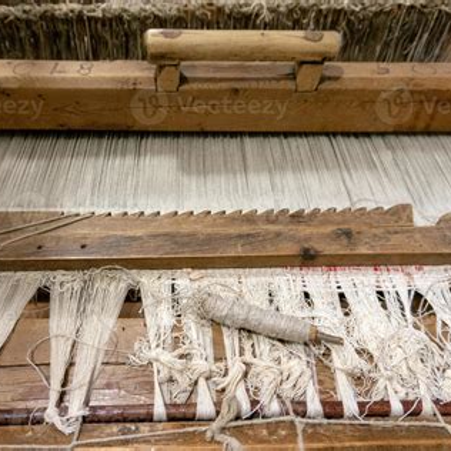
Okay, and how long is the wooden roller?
About 180 mm.

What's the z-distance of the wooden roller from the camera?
About 563 mm.

